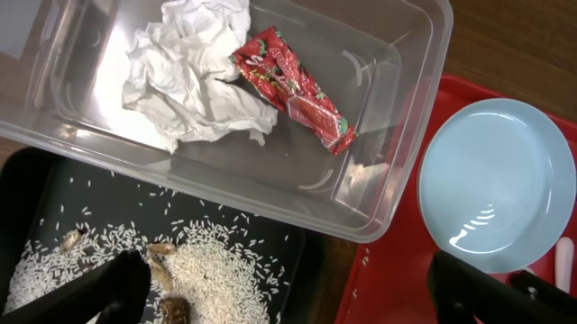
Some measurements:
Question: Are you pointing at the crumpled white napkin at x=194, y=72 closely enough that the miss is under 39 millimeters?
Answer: no

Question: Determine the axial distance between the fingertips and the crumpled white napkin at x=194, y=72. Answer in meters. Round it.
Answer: It's 0.18 meters.

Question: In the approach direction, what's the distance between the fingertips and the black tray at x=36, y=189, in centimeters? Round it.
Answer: Something like 15 centimeters.

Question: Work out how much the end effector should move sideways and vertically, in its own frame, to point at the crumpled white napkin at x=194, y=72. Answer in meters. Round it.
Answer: It's 0.08 meters to the left and 0.03 meters up in the gripper's frame.

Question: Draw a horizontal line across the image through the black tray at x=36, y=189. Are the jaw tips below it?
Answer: Yes.

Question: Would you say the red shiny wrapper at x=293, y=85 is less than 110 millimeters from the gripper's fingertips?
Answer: no

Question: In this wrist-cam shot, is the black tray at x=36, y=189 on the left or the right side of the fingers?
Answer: Going by the photo, left.

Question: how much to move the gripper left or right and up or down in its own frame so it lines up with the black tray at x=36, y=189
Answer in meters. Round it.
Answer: Aligning the claw with the black tray at x=36, y=189 in the end effector's frame takes 0.22 meters to the left and 0.06 meters down.

